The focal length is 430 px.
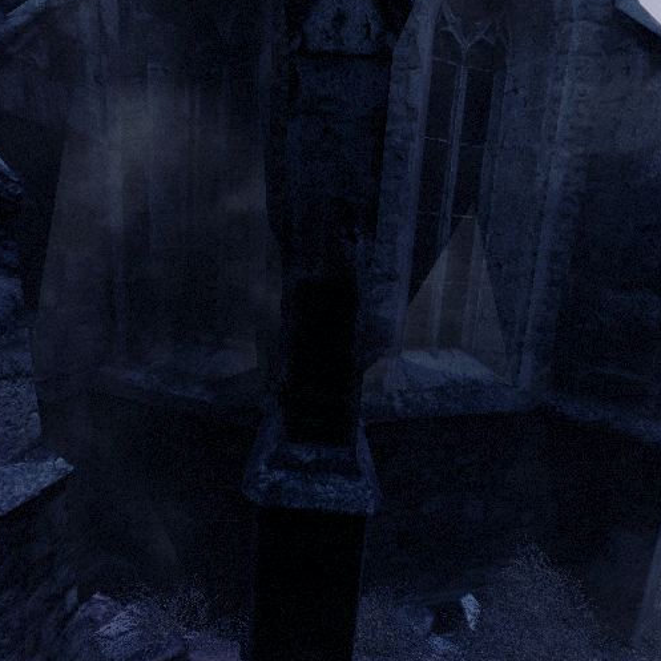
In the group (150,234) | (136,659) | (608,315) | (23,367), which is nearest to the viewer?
(23,367)

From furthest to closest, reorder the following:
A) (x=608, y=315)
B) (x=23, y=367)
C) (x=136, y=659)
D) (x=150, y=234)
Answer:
(x=150, y=234), (x=608, y=315), (x=136, y=659), (x=23, y=367)

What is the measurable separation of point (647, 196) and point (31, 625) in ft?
18.6

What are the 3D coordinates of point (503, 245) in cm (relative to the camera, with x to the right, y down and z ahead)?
(165, -81, 430)

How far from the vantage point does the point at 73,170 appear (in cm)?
384

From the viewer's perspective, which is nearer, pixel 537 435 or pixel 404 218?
pixel 404 218

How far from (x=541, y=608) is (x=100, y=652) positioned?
4.13m

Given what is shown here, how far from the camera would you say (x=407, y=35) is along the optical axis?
344cm

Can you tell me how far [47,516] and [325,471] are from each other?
1.96m

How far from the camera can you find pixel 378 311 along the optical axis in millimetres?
3753

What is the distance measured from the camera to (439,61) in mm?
4023

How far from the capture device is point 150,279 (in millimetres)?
4368

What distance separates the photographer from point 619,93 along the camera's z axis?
395cm

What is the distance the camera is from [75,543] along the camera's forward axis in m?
4.14

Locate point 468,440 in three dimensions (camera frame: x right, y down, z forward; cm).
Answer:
(129, 105, 407)

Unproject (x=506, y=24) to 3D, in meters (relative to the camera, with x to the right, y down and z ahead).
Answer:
(1.56, -2.75, 4.13)

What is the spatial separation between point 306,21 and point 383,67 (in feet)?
1.40

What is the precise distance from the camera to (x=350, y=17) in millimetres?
2138

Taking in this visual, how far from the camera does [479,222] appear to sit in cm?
441

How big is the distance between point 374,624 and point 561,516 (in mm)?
2126

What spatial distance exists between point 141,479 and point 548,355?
4224 millimetres

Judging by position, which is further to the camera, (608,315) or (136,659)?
(608,315)

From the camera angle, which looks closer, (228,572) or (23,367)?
(23,367)
